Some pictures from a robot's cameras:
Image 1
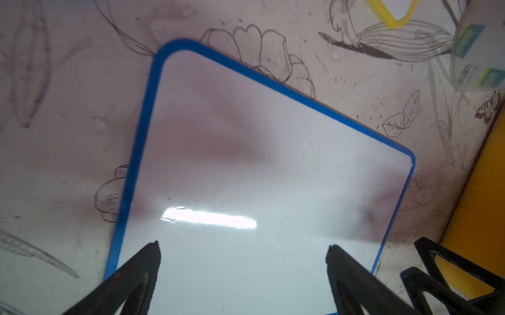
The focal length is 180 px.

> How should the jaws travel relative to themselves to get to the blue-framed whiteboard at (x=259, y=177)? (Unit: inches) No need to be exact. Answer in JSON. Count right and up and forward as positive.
{"right_in": 0, "up_in": 0, "forward_in": 2}
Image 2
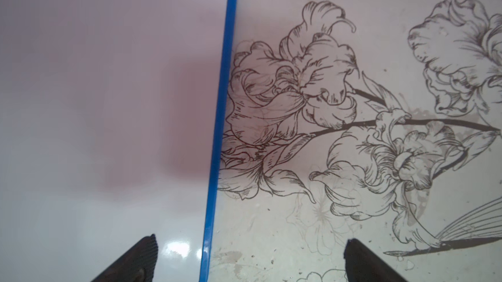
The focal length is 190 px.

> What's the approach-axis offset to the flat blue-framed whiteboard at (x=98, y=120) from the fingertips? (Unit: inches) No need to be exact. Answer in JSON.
{"answer_in": 2}
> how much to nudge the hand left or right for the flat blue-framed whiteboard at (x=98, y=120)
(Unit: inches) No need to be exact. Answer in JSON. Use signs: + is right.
{"right_in": -4}
